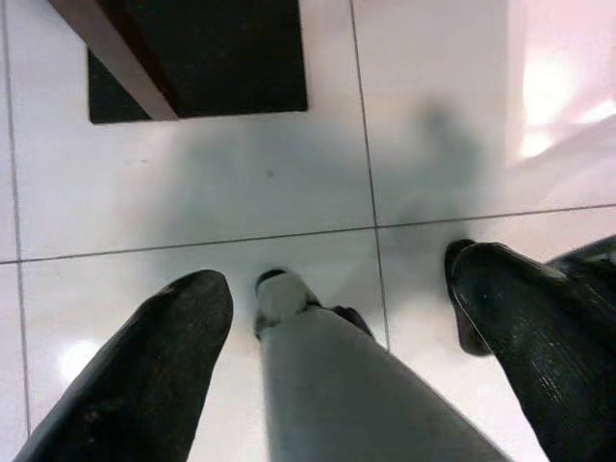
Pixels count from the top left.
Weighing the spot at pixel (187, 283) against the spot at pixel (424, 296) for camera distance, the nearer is the spot at pixel (187, 283).
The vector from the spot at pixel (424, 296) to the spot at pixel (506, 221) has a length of 18.6 cm.
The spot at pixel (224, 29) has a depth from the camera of 56.5 cm.
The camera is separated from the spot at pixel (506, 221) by 64.0 cm.
